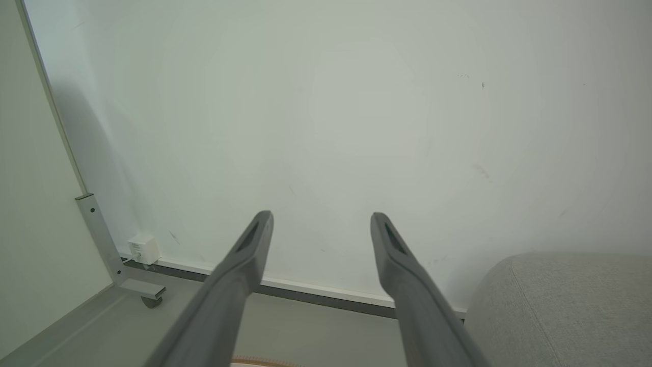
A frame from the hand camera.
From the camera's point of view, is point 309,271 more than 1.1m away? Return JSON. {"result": false}
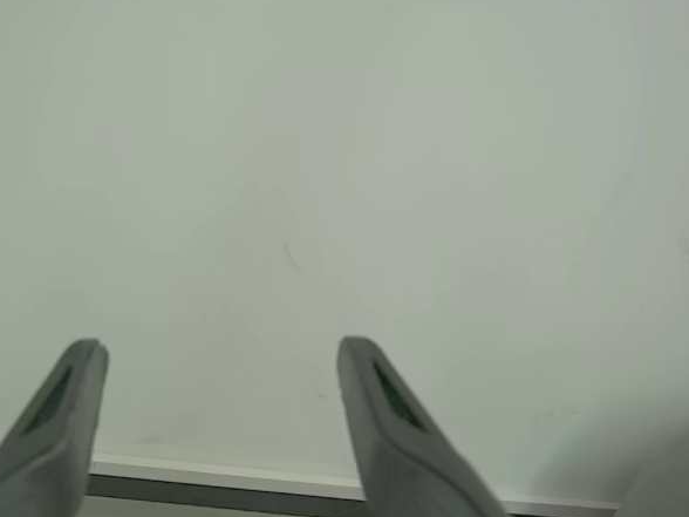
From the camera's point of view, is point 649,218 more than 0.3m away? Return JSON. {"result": true}
